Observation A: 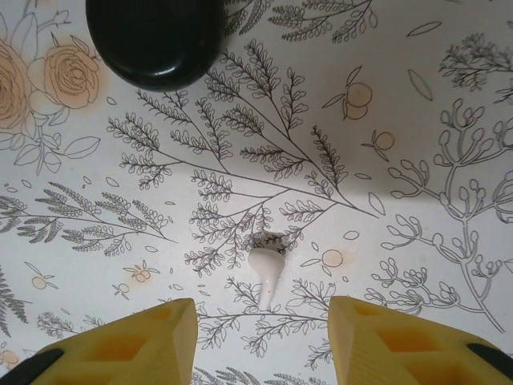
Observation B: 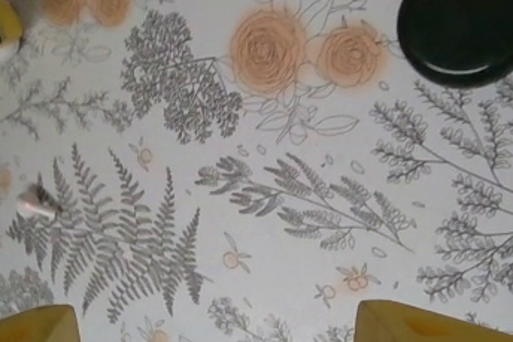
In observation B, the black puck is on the right.
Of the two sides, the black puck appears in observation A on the left.
